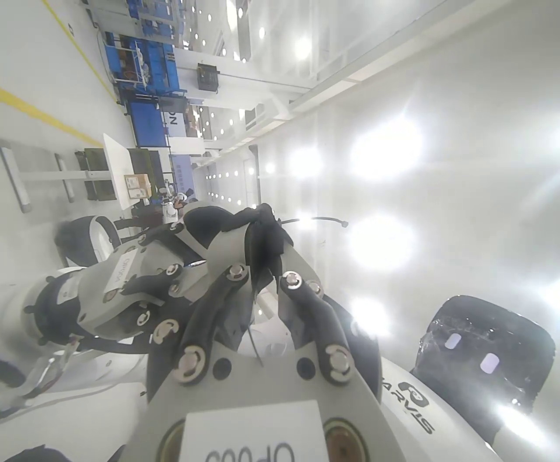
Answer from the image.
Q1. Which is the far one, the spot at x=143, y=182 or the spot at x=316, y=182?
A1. spot at x=316, y=182

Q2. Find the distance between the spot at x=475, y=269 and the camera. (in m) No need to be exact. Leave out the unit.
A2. 3.2

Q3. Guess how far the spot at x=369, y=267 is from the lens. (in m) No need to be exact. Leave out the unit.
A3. 4.5

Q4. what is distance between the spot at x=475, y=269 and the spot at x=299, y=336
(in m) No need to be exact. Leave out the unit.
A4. 4.6

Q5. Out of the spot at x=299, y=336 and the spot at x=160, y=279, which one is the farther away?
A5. spot at x=160, y=279

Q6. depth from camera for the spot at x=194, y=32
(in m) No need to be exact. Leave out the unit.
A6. 5.0

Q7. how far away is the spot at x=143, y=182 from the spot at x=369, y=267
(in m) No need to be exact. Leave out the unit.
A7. 4.6

